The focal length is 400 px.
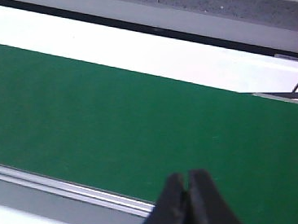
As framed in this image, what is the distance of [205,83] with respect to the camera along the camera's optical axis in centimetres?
52.2

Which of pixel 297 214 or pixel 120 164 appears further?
pixel 120 164

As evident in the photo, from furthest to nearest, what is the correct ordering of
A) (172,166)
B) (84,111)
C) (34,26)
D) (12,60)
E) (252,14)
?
(34,26)
(252,14)
(12,60)
(84,111)
(172,166)

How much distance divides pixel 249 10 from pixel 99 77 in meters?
0.22

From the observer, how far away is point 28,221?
39.7 centimetres

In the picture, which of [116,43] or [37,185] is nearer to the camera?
[37,185]

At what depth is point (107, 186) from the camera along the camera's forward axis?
0.33m

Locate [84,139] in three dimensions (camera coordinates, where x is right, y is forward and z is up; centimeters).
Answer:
(-5.8, 37.1, -2.5)

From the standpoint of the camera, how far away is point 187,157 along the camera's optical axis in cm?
35.2

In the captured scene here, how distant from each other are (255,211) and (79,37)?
39.0 centimetres

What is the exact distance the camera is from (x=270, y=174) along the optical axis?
0.34 m

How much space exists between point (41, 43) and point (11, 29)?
0.205ft

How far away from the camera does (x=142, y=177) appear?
0.34m

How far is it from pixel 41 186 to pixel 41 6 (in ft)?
1.26

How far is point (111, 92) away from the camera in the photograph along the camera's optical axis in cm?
41.2

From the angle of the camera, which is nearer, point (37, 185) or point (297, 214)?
point (297, 214)

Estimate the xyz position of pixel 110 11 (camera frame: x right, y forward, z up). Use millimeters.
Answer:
(-58, 610, 153)

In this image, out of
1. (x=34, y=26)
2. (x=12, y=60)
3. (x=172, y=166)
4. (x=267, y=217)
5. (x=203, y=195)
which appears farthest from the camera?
(x=34, y=26)

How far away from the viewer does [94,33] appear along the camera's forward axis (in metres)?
0.61

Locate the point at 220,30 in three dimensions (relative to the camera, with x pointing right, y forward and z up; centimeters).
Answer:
(10.3, 56.8, 11.7)

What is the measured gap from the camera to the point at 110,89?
416mm

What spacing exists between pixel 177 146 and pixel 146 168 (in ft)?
0.12

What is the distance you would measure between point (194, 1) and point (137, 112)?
215mm
